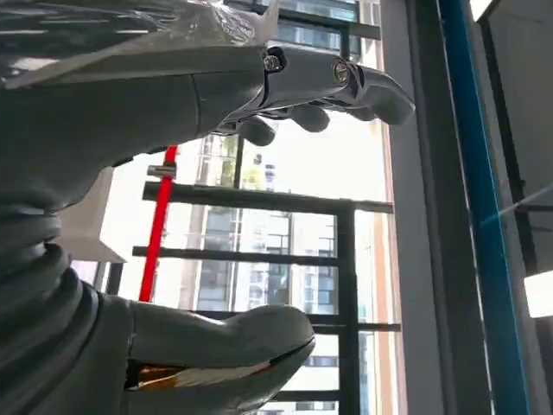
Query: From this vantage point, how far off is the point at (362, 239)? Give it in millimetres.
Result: Looks like 2936 mm.
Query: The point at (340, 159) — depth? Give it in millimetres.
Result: 3079 mm from the camera.
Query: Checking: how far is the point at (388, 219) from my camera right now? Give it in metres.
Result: It's roughly 2.967 m from the lens.
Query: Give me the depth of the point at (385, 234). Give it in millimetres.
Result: It's 2936 mm away.
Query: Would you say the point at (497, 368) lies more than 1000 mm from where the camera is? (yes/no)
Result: Yes.
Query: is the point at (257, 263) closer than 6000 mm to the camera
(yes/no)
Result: Yes.
